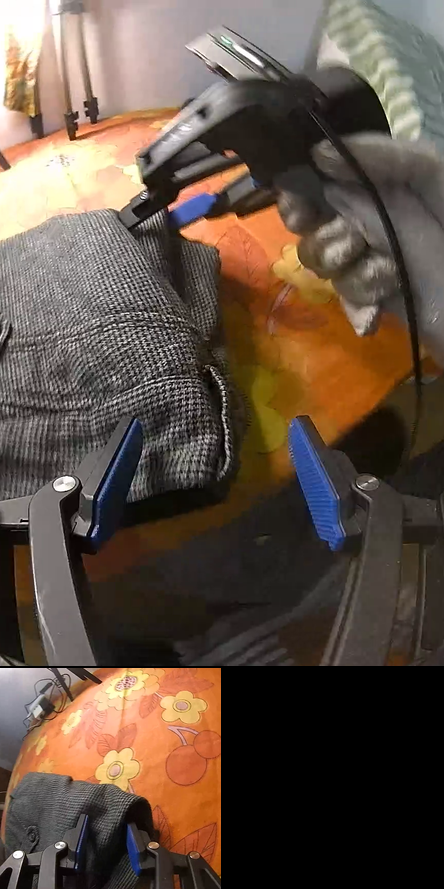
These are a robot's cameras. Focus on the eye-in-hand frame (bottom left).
Range to pixel <185, 824>? Reply in plain English.

From where the picture was taken, pixel <185, 824> is about 114 mm away.

camera to pixel <51, 761> distance pls
Reply in plain English.

In camera coordinates, pixel <51, 761> has a depth of 300 mm.

How far off is the orange rug at pixel <182, 715> from whoever took this picture? Reply in plain English.

The orange rug at pixel <182, 715> sits 152 mm from the camera.

For pixel <99, 740> and pixel <165, 801>, whose distance to the camera is larger? Reply in plain English.

Of pixel <99, 740> and pixel <165, 801>, the one with the larger depth is pixel <99, 740>.

Tell me how far into the scene pixel <119, 887> sits, measured from the camera. Reply in plain English.

Pixel <119, 887> has a depth from the camera of 87 mm.

I need the actual distance from the orange rug at pixel <182, 715> to pixel <185, 824>, not the on-screen one. Reply in plain English.

The actual distance between the orange rug at pixel <182, 715> and pixel <185, 824> is close to 133 mm.

